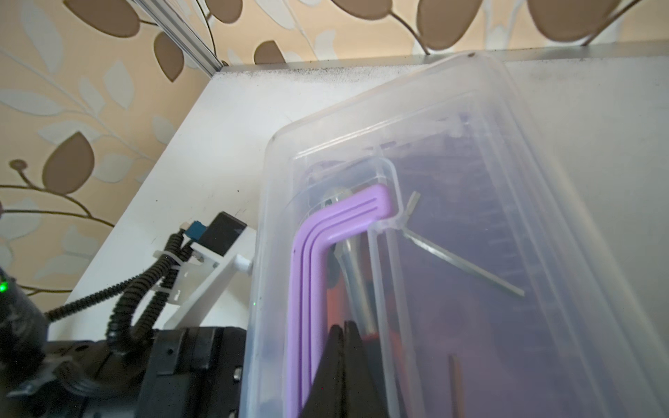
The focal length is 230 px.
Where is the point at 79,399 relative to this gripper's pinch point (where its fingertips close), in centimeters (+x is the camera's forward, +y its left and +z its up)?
(3.0, 13.9, -4.7)

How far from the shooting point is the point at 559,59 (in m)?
0.240

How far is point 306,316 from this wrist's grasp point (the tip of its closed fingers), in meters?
0.016

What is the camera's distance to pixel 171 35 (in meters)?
0.505

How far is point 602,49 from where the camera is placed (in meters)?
0.229

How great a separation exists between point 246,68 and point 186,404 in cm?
55.2

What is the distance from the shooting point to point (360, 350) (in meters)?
0.076

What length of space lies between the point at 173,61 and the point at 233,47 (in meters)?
0.154

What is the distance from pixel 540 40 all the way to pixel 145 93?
0.685 metres

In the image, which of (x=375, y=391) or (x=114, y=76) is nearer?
(x=375, y=391)

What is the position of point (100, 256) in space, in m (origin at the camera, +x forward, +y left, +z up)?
(0.427, 0.442, -0.092)

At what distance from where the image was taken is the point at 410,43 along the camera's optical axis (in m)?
0.320

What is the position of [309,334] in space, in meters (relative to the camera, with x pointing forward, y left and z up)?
(0.095, 0.013, -0.050)

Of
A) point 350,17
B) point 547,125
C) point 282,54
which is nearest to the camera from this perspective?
point 547,125

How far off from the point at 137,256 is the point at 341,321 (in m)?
0.435

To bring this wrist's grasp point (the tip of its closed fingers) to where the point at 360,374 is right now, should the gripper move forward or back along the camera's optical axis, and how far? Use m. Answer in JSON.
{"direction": "back", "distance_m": 0.028}

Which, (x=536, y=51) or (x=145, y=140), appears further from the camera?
(x=145, y=140)

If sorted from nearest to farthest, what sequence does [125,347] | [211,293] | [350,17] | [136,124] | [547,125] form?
[125,347] < [211,293] < [547,125] < [350,17] < [136,124]

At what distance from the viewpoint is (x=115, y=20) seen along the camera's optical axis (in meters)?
0.441

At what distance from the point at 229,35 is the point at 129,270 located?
44.3 cm

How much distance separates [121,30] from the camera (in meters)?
0.450

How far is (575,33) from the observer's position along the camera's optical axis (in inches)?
9.36

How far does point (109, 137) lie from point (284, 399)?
2.035 ft

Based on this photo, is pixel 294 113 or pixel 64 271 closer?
pixel 294 113

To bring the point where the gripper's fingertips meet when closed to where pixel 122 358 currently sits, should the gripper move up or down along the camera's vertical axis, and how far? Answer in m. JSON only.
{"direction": "down", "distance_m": 0.036}

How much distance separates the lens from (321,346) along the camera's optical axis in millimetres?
92

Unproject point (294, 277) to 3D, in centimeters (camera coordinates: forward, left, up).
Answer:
(10.6, 2.1, -3.1)
